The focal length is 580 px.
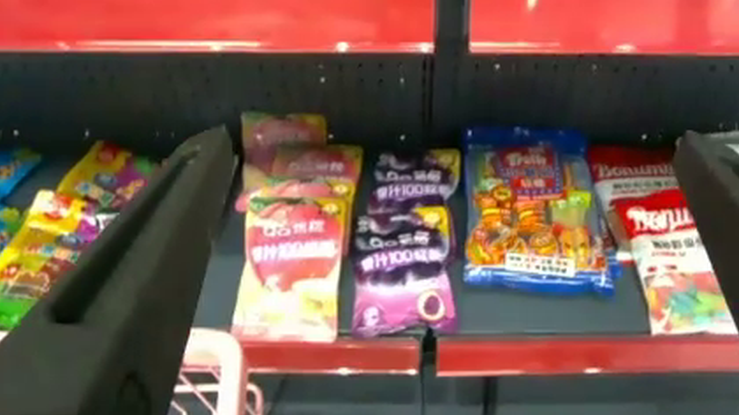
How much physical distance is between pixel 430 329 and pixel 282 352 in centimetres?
15.5

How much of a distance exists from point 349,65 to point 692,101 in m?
0.448

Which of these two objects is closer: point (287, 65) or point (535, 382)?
point (287, 65)

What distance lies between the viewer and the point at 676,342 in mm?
584

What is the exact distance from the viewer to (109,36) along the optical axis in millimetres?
310

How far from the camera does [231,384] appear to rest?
1.198ft

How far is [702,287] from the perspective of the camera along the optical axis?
1.962 feet

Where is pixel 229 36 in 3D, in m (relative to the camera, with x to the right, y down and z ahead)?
(-0.073, -0.090, 0.304)

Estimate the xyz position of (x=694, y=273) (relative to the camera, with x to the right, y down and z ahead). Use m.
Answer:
(0.357, 0.073, 0.603)

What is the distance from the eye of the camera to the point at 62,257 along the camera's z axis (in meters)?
0.676

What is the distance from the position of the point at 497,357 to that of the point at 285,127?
0.393 meters

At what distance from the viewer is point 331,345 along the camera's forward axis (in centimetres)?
60.3

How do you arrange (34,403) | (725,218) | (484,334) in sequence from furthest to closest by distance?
(484,334) → (725,218) → (34,403)

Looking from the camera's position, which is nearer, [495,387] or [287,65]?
[287,65]

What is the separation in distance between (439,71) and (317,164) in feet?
0.636

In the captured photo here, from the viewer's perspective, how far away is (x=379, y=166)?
29.09 inches

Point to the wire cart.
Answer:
[212, 359]

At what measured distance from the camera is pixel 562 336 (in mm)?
591
